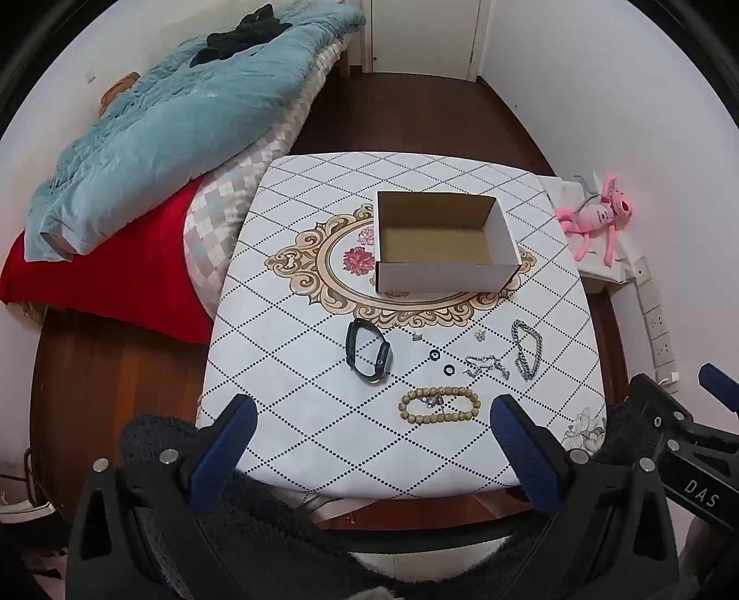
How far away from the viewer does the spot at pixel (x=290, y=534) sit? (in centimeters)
roughly 21.9 centimeters
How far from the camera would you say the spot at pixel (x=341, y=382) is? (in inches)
roughly 12.9 inches
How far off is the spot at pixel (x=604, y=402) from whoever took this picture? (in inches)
roughly 12.0 inches
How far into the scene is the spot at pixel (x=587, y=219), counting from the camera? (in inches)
roughly 28.2 inches
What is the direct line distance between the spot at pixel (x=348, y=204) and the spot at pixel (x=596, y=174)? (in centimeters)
roughly 101.6 centimeters
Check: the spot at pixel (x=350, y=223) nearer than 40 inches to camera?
yes
